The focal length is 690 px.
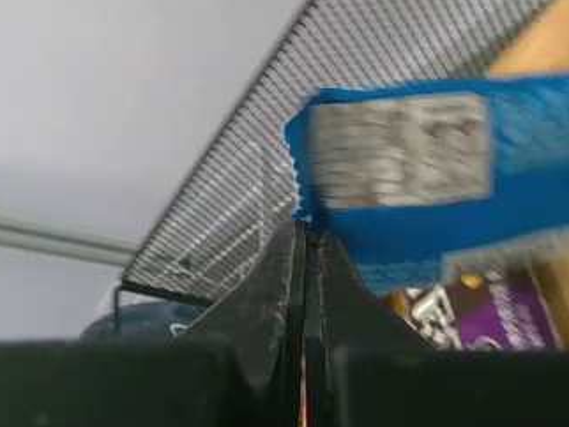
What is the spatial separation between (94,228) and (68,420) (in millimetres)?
910

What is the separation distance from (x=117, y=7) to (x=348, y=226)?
45.6cm

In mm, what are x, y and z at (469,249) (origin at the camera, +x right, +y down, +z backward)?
(40, 8, -149)

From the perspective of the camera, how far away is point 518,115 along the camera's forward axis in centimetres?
13.5

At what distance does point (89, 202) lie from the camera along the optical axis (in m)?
0.844

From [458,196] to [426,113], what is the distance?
0.018 meters

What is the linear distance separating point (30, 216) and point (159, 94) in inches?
13.03

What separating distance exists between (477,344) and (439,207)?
0.095 metres

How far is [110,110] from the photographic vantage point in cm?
66.6

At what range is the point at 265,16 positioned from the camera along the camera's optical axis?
0.542 metres

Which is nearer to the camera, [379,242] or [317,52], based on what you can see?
[379,242]

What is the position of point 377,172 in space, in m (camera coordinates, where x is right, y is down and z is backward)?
(0.018, -0.008, -0.134)

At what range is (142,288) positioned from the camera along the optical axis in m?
0.362

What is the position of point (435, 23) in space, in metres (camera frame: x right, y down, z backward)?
(0.056, -0.071, -0.251)

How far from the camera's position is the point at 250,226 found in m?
0.336

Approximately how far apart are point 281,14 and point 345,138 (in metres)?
0.430

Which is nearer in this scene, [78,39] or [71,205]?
[78,39]

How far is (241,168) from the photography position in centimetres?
30.1

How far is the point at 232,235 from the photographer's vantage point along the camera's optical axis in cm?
34.0

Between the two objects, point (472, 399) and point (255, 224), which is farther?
point (255, 224)

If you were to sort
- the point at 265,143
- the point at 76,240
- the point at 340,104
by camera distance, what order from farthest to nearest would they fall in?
the point at 76,240
the point at 265,143
the point at 340,104

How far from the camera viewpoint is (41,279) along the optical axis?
902 millimetres

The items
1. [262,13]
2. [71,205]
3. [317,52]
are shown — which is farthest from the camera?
[71,205]
